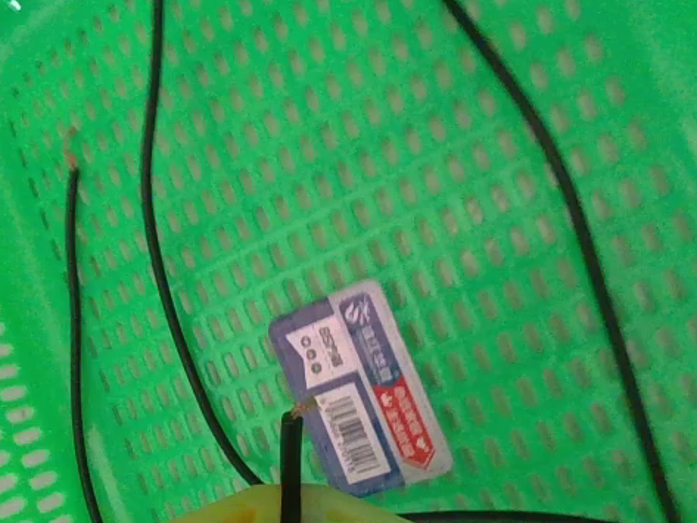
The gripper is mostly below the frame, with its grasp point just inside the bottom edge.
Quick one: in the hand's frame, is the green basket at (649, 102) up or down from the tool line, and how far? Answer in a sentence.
The gripper should go 2.2 inches up.
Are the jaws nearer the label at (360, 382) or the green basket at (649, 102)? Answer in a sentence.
I'd say the label.
